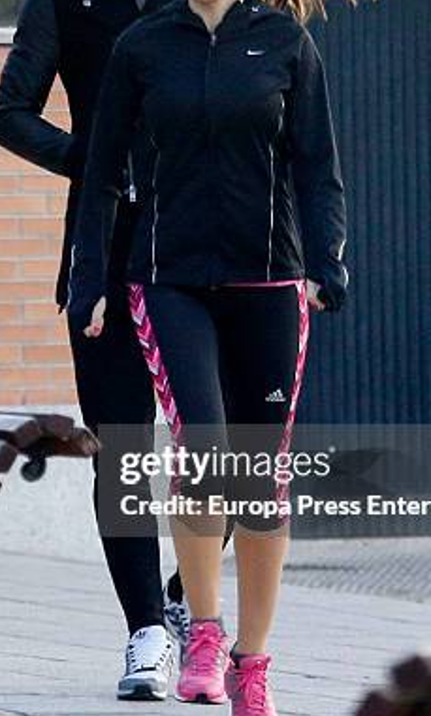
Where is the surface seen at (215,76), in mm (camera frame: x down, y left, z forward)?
(-639, 0, 13139)

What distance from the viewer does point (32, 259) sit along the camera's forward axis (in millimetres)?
20900

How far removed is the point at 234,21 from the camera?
1330 centimetres

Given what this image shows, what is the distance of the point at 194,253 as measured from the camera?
43.2ft

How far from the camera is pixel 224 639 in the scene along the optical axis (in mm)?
13677

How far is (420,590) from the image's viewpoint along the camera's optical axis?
64.1ft

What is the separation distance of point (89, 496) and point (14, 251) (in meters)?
0.93

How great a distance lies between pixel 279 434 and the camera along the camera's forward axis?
1320 centimetres

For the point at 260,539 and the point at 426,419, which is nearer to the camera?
the point at 260,539

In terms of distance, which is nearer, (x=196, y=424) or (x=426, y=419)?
(x=196, y=424)

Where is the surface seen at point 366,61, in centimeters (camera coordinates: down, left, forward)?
(-110, -56, 2153)

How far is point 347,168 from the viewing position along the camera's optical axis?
21.5 meters

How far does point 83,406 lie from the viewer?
14504mm

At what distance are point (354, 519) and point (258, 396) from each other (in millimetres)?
8474

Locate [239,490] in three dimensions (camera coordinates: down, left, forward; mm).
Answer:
(304, -56, 13267)

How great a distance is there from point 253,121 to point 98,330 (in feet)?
2.59

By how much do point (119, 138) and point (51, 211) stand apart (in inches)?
290

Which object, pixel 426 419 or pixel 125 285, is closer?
pixel 125 285

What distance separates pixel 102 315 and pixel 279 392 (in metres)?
0.68

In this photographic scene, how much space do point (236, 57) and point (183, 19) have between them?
0.63 feet

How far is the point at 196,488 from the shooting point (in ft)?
43.4
